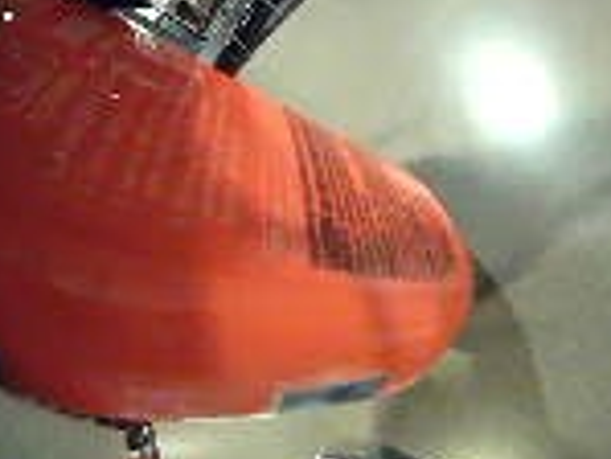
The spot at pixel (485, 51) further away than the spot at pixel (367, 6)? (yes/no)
No

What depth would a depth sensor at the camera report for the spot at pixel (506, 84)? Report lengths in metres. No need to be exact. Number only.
0.11

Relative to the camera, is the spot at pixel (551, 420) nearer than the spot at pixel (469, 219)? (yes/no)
Yes

